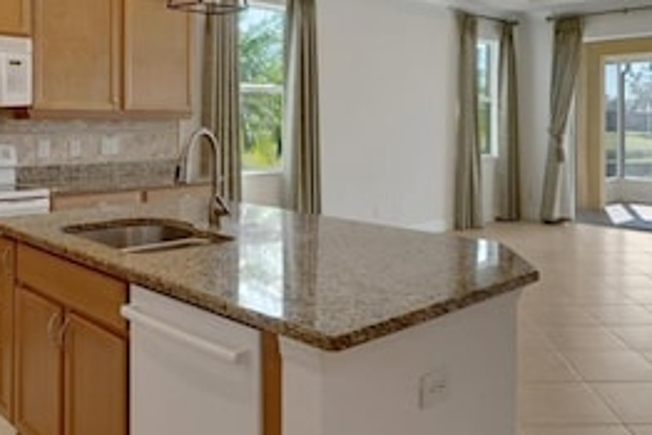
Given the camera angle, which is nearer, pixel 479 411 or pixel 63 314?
pixel 479 411

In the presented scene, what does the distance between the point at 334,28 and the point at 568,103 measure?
3.40 meters

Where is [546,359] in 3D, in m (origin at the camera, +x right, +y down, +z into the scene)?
(1.24, 0.77, 3.84)

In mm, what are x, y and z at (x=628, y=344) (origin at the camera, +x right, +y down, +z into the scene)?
(1803, 733, 4048)

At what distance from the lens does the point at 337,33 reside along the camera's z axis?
21.5 ft

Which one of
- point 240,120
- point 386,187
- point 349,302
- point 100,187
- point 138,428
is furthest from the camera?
point 386,187

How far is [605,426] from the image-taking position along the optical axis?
10.1 feet

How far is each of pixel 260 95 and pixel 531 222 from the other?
14.2ft

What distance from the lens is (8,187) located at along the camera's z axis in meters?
4.44

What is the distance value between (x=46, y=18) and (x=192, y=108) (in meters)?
1.23

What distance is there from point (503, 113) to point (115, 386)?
7356 mm

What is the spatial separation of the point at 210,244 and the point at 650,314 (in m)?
3.50

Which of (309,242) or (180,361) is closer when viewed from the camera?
(180,361)

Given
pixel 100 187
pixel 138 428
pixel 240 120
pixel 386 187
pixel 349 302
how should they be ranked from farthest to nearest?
1. pixel 386 187
2. pixel 240 120
3. pixel 100 187
4. pixel 138 428
5. pixel 349 302

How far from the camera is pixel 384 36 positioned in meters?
7.05

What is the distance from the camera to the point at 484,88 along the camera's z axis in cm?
858

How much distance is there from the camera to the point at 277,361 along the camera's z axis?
1.60 m

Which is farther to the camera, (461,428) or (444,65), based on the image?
(444,65)

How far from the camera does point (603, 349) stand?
3.97 metres

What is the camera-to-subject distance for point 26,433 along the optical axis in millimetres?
2810

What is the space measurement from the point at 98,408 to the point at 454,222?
624cm

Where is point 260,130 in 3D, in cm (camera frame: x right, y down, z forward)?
(-58, -81, 608)

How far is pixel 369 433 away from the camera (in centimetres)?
160
